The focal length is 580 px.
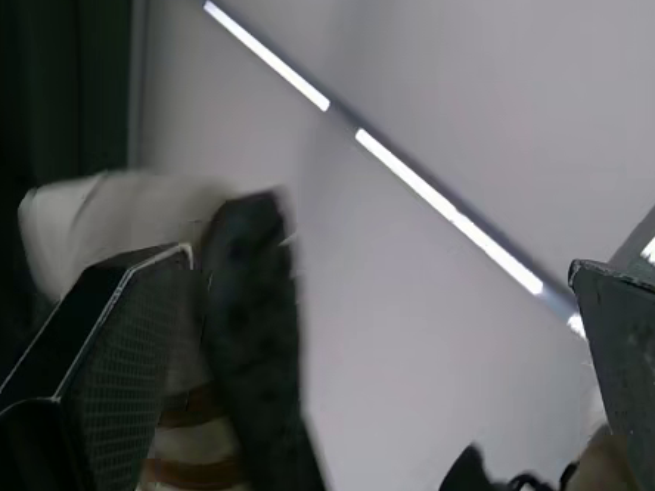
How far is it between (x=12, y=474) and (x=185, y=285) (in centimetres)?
4.8

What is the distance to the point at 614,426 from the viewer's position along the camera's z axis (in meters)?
0.09

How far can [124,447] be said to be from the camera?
0.253ft

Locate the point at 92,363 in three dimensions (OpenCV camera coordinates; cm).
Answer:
(-2.8, 1.4, 6.8)

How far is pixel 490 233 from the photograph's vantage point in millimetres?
997

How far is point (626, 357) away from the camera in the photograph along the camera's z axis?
3.34 inches

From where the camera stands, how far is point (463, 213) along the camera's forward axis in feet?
3.35

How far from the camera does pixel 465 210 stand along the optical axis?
1.01 meters

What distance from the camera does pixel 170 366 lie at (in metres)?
0.10

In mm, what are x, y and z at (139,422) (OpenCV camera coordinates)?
(-27, 25, 82)

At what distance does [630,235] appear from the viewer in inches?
33.76

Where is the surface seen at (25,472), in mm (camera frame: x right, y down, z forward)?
(-33, 24, 63)

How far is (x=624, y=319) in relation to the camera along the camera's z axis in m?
0.09
